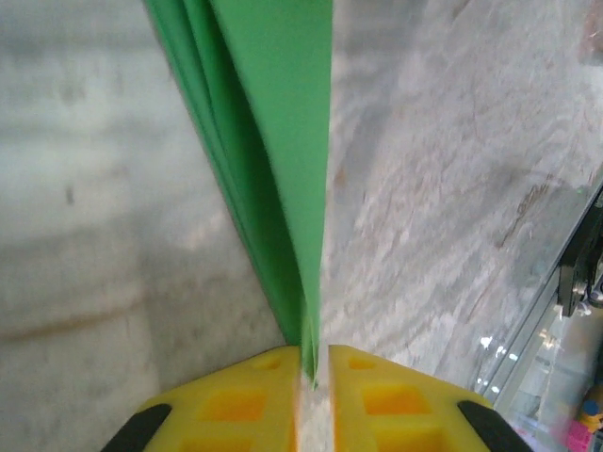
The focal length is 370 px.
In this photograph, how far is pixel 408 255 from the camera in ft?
0.403

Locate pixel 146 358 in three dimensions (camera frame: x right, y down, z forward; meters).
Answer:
(-0.029, 0.024, 0.067)

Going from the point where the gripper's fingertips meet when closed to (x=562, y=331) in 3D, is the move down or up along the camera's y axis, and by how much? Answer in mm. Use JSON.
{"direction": "down", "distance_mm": 68}

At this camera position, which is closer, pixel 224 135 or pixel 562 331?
pixel 224 135

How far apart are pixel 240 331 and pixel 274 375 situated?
0.012 m

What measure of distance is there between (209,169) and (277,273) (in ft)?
0.088

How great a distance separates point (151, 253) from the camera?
2.50 inches

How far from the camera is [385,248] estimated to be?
0.113 metres

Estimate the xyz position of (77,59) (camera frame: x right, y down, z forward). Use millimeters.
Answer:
(-31, -23, 50)

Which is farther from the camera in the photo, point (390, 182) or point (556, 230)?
point (556, 230)

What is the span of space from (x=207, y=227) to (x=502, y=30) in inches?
5.24

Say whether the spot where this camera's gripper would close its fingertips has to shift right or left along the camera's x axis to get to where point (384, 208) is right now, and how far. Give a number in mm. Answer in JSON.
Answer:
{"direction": "right", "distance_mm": 22}

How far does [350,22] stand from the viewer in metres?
0.083

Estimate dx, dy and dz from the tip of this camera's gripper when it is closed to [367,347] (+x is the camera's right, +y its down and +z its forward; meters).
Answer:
(0.018, 0.004, 0.025)

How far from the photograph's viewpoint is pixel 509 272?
0.664 ft

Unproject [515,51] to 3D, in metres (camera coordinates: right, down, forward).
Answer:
(0.084, -0.070, 0.146)

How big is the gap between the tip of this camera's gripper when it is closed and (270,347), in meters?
0.012

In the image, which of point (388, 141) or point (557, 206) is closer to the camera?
point (388, 141)

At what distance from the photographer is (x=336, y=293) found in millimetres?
101

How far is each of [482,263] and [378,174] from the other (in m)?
0.098

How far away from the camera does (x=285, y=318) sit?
87 millimetres

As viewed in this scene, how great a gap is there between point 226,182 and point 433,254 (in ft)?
0.303

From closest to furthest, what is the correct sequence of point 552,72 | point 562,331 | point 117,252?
point 117,252 → point 552,72 → point 562,331

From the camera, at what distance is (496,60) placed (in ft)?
0.447

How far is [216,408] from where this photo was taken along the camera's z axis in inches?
2.76

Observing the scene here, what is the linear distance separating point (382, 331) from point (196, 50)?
9.9cm

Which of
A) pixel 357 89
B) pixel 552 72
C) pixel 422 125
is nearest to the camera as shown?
pixel 357 89
